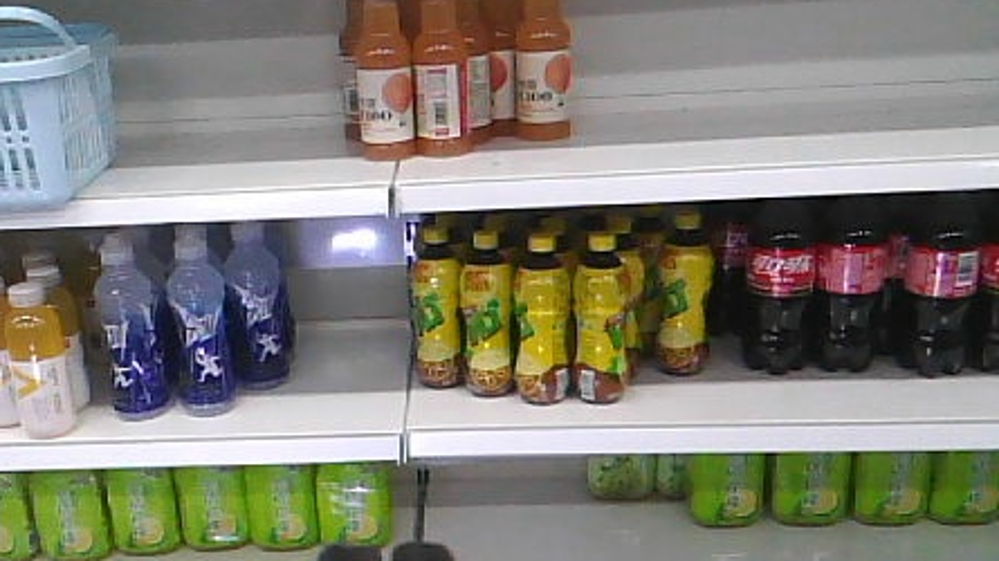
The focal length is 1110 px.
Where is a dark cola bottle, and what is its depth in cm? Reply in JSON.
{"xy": [780, 238], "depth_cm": 117.3}
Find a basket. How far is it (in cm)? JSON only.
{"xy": [7, 108], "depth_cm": 112.8}
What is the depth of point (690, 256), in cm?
119.2
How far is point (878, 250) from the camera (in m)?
1.159
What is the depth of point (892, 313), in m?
1.207
